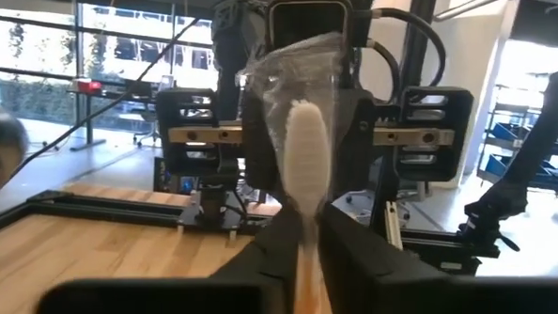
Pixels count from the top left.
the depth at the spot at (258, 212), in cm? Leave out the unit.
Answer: 69.7
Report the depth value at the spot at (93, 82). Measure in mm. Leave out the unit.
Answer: 3949
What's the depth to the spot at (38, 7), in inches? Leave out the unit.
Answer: 158.0
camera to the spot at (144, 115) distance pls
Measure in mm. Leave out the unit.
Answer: 4195
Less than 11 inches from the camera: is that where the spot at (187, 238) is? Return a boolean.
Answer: False
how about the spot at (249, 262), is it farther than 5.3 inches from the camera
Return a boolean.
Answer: False
